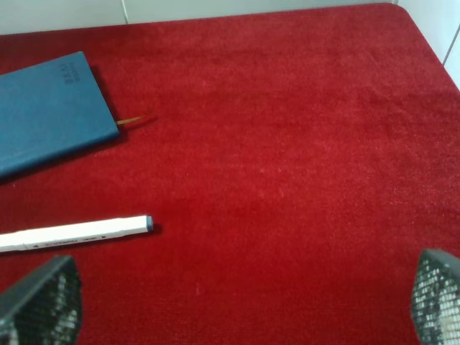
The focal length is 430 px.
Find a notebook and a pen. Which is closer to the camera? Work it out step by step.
Notebook: at (54, 113), depth ≈ 50.5 cm
Pen: at (26, 240), depth ≈ 40.0 cm
Depths: 40.0 < 50.5
Closer: pen
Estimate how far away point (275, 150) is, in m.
0.485
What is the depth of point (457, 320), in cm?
9.8
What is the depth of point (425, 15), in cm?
61.5
